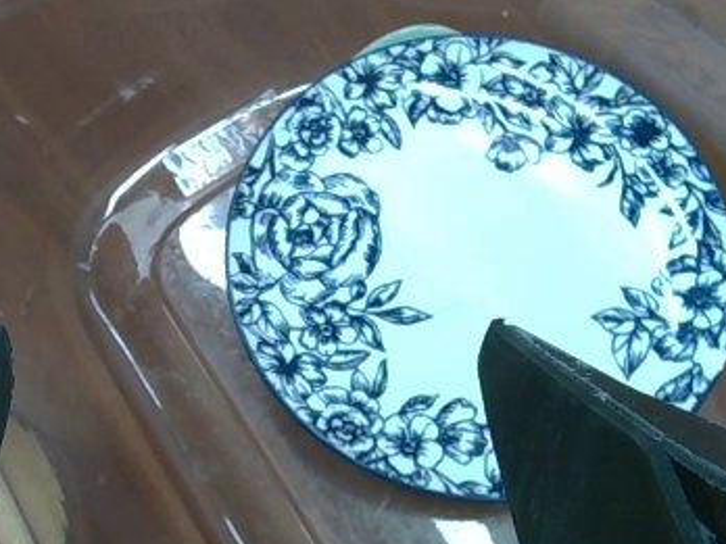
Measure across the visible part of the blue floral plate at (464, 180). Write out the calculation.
Actual span ≈ 21.3 cm
Edges: (254, 356), (697, 152)
Span in pixels = √((697 − 254)² + (356 − 152)²) = 488 px
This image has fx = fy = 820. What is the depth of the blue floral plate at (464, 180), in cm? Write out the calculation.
Depth = focal length × actual span ÷ span in pixels = 820 × 21.3 ÷ 488 = 35.8 cm
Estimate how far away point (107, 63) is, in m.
0.393
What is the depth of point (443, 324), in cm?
35.7
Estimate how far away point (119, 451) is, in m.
0.397
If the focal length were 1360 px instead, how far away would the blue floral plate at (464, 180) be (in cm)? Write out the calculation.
Depth = focal length × actual span ÷ span in pixels = 1360 × 21.3 ÷ 488 = 59.4 cm
